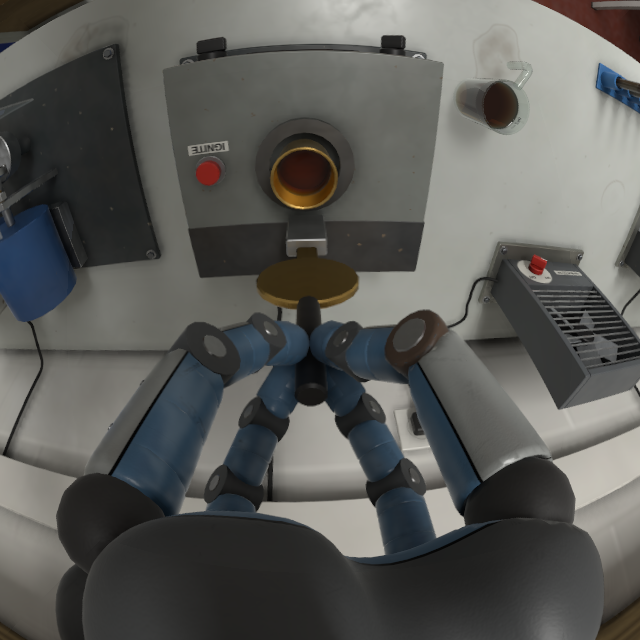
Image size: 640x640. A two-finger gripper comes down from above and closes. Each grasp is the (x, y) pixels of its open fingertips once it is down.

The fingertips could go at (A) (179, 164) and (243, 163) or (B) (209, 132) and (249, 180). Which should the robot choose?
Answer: A

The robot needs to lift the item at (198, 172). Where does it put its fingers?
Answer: [[195, 155], [227, 184]]

